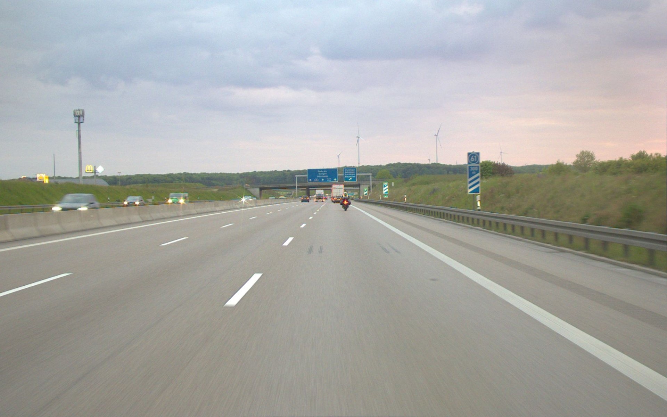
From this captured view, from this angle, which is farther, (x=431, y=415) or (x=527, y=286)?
(x=527, y=286)

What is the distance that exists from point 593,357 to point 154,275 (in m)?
11.6

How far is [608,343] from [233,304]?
18.3 feet

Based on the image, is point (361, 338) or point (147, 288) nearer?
point (361, 338)

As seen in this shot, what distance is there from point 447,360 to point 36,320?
5517 millimetres

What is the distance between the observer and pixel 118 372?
9800 mm

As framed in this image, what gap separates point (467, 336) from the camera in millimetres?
12281

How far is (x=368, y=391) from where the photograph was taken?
8869 millimetres

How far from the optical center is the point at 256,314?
569 inches

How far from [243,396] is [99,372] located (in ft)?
5.53

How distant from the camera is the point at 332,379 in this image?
9.60m

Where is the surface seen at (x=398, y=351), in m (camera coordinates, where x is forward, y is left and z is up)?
(11.19, -0.63, -1.37)

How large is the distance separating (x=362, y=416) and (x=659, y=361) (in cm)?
364

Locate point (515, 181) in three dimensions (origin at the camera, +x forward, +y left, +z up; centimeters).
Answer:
(7151, -1105, 138)

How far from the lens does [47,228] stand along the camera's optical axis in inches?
1545

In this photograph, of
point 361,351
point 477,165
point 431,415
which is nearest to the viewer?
point 431,415

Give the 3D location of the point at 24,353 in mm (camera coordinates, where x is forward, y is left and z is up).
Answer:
(10933, 2818, -1365)

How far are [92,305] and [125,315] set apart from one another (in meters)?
1.37

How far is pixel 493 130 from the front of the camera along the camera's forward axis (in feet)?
203

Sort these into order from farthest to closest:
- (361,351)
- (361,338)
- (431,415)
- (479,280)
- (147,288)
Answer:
1. (479,280)
2. (147,288)
3. (361,338)
4. (361,351)
5. (431,415)

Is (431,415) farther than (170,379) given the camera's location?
No

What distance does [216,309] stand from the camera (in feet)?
49.0

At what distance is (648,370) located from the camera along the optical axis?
9985 mm
